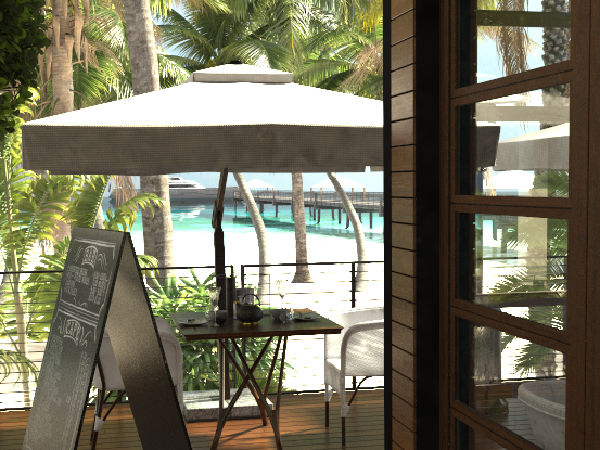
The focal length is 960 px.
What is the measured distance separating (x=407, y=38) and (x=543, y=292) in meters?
1.47

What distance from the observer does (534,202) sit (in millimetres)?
3414

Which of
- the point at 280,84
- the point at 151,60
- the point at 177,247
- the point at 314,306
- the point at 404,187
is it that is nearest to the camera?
the point at 404,187

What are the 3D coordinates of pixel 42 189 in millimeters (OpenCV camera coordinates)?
(-3252, -450, 12191)

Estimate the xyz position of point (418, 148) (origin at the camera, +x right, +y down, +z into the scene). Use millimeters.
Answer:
(521, -338, 4260)

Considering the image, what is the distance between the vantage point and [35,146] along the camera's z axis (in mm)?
4500

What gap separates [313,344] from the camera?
21890 millimetres

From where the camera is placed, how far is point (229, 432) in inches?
240

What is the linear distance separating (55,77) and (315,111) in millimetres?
15881

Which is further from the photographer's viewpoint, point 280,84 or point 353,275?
point 353,275

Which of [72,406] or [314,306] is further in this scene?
[314,306]

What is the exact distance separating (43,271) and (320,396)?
2.20 m

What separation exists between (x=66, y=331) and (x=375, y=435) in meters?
2.44

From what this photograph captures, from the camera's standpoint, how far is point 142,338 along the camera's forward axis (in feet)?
13.7

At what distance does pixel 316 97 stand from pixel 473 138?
1.59m

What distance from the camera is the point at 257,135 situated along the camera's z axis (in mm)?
4721

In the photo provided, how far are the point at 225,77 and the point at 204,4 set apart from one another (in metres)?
28.9

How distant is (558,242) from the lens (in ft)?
10.7

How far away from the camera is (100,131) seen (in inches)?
179

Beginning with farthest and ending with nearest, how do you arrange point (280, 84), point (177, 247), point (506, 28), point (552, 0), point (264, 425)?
point (177, 247)
point (264, 425)
point (280, 84)
point (506, 28)
point (552, 0)

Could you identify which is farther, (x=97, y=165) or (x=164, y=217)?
(x=164, y=217)

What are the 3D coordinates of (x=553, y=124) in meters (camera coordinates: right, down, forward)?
(0.86, -0.34, 3.29)

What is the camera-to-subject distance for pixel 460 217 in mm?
4115
